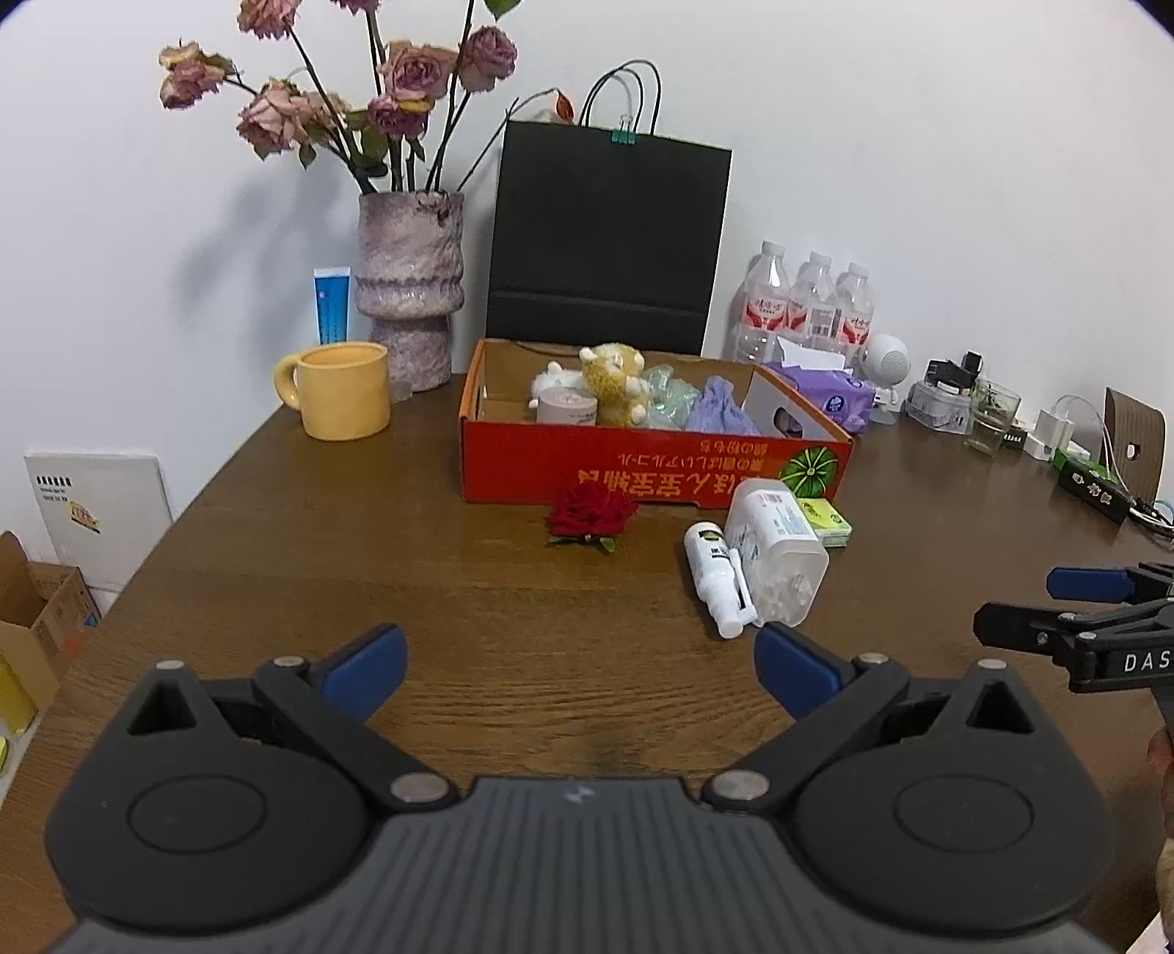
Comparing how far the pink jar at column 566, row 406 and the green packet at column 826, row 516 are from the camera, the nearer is the green packet.
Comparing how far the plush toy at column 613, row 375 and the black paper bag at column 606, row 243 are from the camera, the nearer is the plush toy.
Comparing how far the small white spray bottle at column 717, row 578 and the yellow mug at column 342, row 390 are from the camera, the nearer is the small white spray bottle.
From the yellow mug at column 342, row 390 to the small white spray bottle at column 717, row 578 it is 37 centimeters.
